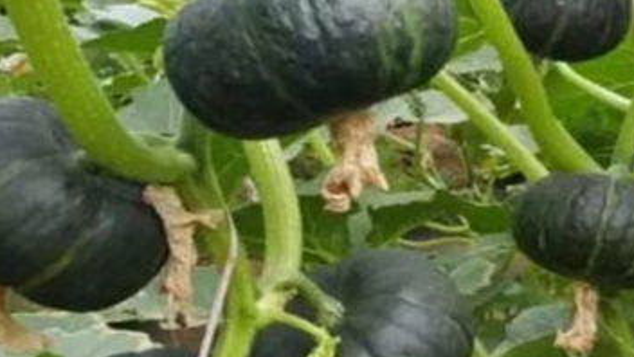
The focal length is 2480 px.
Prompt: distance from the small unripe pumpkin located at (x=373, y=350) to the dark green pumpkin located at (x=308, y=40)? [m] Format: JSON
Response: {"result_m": 0.25}

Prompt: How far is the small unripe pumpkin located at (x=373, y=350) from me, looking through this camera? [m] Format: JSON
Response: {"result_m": 1.40}

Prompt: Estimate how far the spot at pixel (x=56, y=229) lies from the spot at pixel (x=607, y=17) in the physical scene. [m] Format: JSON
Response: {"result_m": 0.57}

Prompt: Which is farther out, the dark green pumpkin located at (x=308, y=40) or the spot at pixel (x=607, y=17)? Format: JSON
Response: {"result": "spot at pixel (x=607, y=17)"}

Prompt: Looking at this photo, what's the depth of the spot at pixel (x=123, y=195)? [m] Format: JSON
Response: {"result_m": 1.32}

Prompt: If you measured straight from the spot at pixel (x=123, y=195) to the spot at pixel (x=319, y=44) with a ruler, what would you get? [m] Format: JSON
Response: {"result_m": 0.17}

